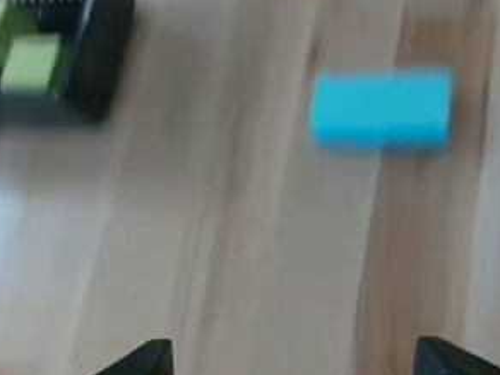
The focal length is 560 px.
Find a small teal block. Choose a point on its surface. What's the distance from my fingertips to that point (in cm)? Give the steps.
Where the fingertips would meet: pixel (302, 367), depth ≈ 11.0 cm
Small teal block: pixel (380, 110), depth ≈ 24.5 cm
Forward = object depth - fingertip depth = 24.5 - 11.0 = 13.5 cm
Right of the fingertips ≈ 4.7 cm
Down from the fingertips ≈ -9.0 cm
Total distance = sqrt(forward^2 + right^2 + down^2) = sqrt(13.5^2 + 4.7^2 + (-9.0)^2) = 16.9 cm
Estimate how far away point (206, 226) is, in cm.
27.1
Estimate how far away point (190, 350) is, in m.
0.26
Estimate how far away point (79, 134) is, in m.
0.31
